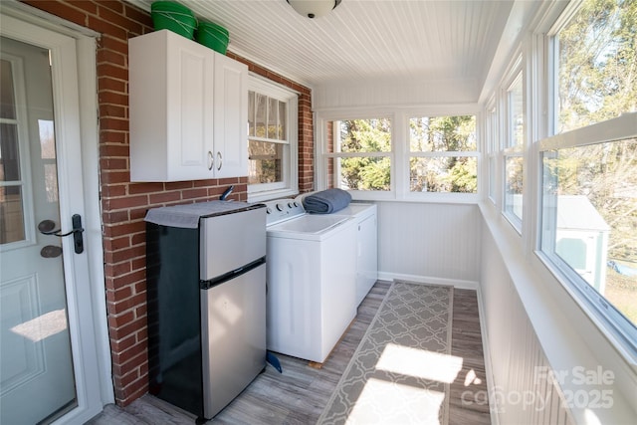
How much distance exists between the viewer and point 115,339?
1995mm

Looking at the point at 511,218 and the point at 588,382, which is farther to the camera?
the point at 511,218

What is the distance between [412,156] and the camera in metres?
4.16

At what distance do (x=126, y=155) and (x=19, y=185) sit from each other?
50 centimetres

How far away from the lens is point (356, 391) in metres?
2.21

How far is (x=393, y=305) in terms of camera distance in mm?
3516

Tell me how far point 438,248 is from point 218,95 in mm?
2939

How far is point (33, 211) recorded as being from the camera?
175cm

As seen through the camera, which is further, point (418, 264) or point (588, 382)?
point (418, 264)

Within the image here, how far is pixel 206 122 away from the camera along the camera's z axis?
2217 mm

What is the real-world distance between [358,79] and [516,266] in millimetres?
2851

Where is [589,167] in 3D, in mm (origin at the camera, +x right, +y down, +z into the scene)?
(787, -130, 1035)

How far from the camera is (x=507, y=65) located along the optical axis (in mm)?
2363

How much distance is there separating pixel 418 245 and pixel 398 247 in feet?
0.76

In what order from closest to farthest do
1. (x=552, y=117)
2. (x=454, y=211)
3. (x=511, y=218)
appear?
1. (x=552, y=117)
2. (x=511, y=218)
3. (x=454, y=211)

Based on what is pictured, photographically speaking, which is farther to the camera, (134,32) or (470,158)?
(470,158)

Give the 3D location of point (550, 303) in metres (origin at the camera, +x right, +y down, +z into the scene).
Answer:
(0.77, 0.30, 1.19)

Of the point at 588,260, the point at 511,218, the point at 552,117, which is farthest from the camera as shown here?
the point at 511,218

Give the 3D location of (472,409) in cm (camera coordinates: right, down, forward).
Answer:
(87, 111, 201)

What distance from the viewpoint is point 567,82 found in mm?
1288

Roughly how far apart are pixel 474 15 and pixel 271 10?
1.27m

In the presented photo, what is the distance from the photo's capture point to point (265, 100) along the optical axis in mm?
3580

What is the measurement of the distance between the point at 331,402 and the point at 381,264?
7.82ft
